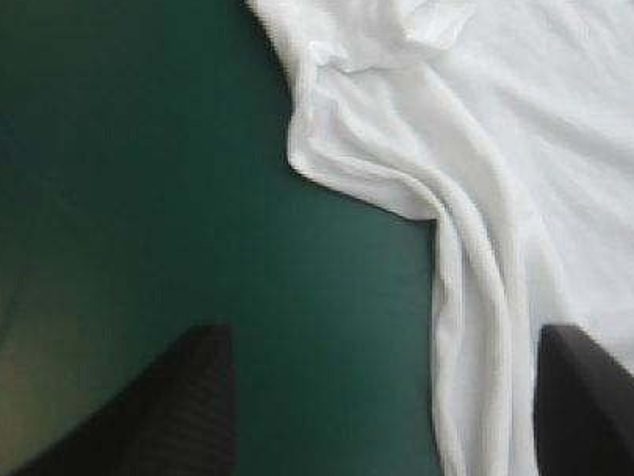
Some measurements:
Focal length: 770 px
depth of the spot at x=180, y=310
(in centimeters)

It's about 36.4 cm away.

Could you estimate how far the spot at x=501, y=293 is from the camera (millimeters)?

Somewhere near 355 mm.

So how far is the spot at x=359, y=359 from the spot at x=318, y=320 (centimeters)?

Around 2.6 cm.

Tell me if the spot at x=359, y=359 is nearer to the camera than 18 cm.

No

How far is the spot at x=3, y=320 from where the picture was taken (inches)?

That's 14.3 in.

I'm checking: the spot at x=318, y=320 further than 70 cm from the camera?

No

